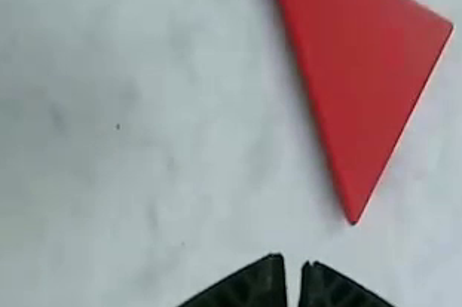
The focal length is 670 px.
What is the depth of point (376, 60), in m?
0.211
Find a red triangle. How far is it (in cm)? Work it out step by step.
Position in the image: (366, 43)
Edge pixels: (300, 70), (451, 23)
Span in the image = sqrt((451 - 300)**2 + (70 - 23)**2) = 158 px
Real span ~ 5.1 cm
Depth = focal length * real span / span in the image = 670 * 5.1 / 158 = 21.6 cm
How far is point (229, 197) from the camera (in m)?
0.206
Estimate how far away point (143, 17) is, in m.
0.202
